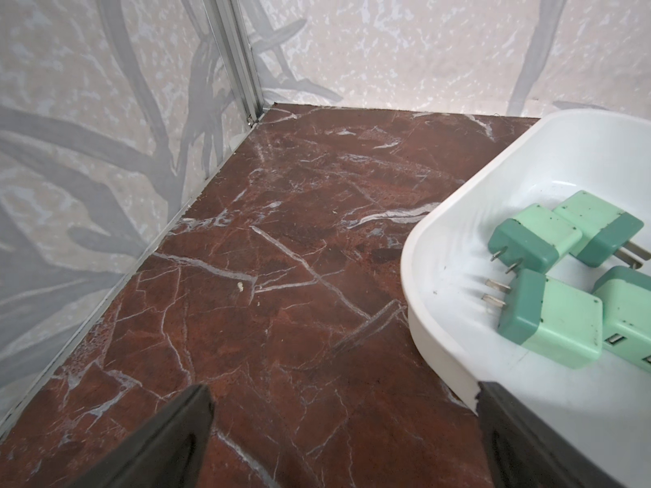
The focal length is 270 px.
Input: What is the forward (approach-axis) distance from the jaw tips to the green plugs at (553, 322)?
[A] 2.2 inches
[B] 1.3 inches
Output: A
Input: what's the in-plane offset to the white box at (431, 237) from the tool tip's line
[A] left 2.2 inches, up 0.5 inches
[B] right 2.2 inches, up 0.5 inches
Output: B
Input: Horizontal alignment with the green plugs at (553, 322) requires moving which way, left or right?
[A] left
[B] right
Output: B
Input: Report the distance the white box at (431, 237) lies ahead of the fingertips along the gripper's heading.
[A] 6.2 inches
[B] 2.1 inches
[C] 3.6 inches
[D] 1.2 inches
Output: C
